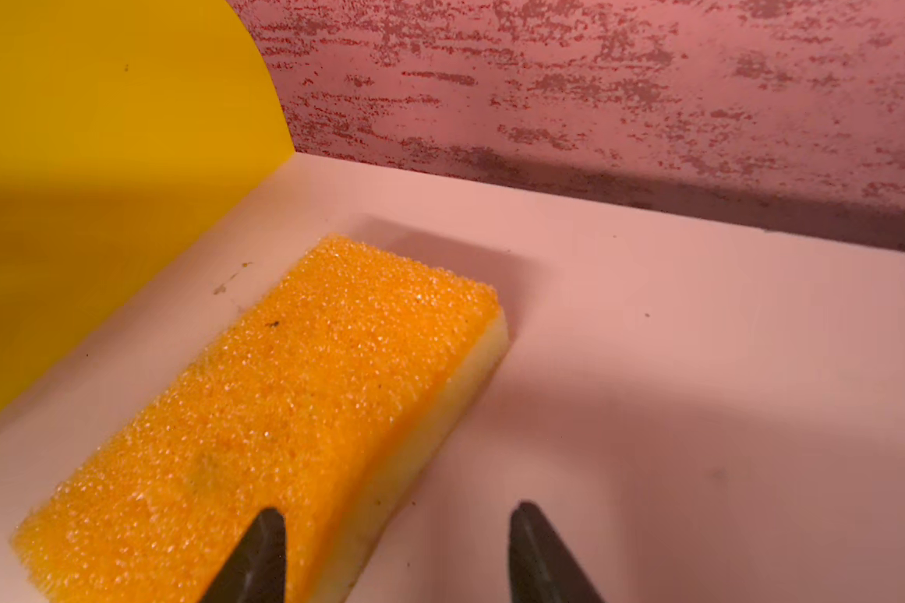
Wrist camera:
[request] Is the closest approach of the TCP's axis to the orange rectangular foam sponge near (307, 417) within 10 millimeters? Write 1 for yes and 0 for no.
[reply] 0
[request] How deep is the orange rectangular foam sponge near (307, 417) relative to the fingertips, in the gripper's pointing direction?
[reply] Roughly 37 millimeters.
